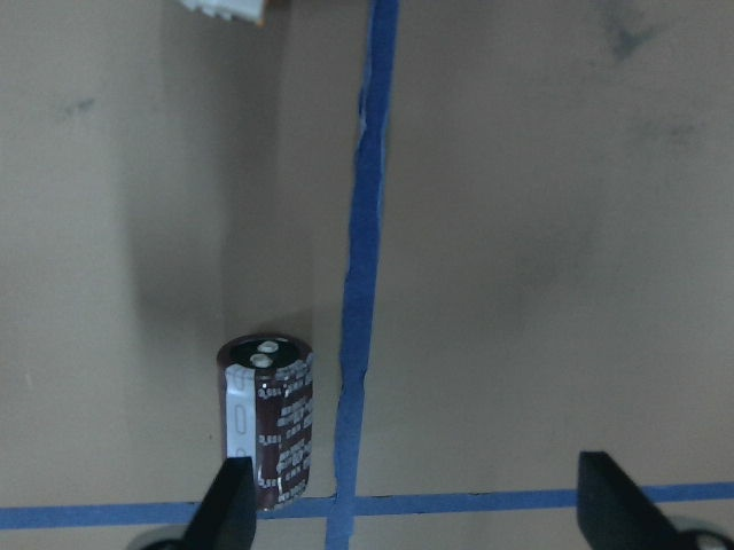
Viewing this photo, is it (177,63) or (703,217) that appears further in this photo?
(703,217)

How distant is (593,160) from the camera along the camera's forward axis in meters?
0.181

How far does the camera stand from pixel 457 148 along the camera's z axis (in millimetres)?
173

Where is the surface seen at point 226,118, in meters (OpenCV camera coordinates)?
(-0.044, -0.047, 0.159)

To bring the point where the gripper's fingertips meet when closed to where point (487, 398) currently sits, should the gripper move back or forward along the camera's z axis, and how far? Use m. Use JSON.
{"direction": "forward", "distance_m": 0.046}

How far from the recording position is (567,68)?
0.170 m

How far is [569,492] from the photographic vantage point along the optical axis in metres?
0.229

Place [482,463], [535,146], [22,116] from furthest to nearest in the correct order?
[482,463], [535,146], [22,116]

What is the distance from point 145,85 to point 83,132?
0.023 metres

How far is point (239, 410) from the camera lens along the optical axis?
160 millimetres

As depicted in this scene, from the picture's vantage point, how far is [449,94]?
167 millimetres

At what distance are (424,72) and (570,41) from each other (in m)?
0.048

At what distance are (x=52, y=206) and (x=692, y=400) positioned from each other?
0.822 feet

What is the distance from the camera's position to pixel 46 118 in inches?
5.98

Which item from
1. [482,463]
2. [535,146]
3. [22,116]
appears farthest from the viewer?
[482,463]

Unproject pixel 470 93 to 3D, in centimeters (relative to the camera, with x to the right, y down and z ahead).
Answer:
(3.1, -5.7, 16.8)

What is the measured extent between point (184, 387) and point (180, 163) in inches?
3.07

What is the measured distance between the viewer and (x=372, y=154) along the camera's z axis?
16.9 cm

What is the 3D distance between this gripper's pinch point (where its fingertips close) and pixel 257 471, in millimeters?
48

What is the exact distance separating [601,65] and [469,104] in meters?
0.045

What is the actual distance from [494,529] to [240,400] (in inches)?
5.42

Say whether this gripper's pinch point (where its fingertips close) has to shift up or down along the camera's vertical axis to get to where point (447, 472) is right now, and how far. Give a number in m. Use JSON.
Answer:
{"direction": "down", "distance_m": 0.022}

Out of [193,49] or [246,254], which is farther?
[246,254]

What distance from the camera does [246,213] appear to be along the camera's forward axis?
0.556 ft

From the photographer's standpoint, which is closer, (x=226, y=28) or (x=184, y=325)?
(x=226, y=28)

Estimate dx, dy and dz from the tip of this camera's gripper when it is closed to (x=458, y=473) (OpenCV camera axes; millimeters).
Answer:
(23, 23, 56)

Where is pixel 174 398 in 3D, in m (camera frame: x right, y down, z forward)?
(-0.069, 0.044, 0.187)
